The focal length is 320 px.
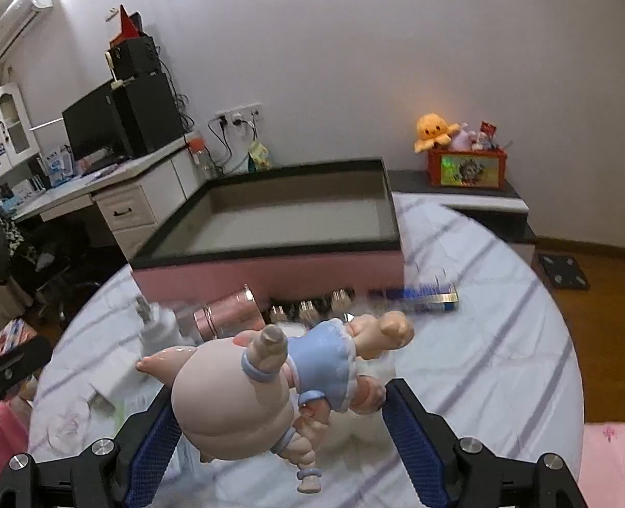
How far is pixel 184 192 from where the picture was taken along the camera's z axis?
1412 millimetres

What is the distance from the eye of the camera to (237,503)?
0.471 feet

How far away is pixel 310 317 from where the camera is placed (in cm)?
25.6

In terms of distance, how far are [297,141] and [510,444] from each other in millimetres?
1492

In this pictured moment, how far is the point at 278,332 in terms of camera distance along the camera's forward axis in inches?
3.14

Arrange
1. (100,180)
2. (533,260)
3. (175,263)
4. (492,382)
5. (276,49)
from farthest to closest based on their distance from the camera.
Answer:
(533,260) → (276,49) → (100,180) → (175,263) → (492,382)

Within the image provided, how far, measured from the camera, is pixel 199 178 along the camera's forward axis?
1518 millimetres

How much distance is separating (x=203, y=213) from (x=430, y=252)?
33.7 centimetres

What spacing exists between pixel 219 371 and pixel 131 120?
1478mm

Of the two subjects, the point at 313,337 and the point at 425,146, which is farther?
the point at 425,146

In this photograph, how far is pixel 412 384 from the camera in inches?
7.96

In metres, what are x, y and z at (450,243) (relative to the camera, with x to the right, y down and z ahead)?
(0.155, -0.016, 0.337)

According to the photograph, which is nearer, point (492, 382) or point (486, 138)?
point (492, 382)

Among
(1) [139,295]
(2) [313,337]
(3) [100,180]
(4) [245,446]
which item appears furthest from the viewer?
(3) [100,180]

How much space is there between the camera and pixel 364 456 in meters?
0.164

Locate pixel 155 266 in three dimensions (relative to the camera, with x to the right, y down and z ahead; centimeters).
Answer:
(-16.3, 0.9, 30.5)

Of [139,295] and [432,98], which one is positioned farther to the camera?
[432,98]

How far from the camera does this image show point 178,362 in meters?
0.086

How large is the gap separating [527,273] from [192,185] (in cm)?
149.0

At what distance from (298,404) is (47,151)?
2.726m

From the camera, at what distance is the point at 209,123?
1470 mm

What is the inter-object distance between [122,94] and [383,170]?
1286 millimetres

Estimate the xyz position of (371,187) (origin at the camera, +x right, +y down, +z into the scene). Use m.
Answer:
(0.087, -0.100, 0.463)
